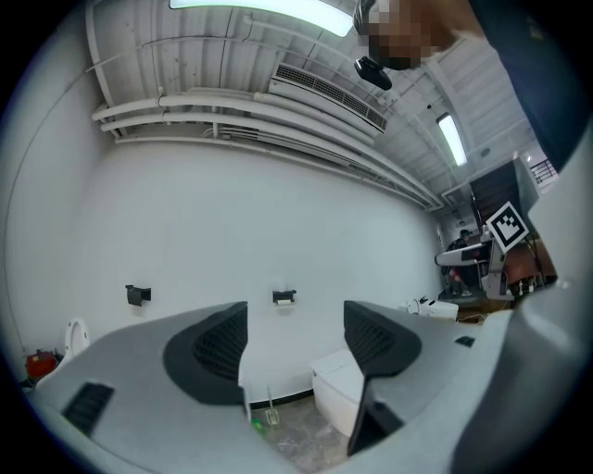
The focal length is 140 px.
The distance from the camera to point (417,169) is 205 cm.
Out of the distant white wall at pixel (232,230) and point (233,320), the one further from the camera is the distant white wall at pixel (232,230).
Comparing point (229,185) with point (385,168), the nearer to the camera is point (229,185).
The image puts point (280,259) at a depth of 113 cm.
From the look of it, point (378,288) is 147 cm from the camera.
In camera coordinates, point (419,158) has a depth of 176 cm.
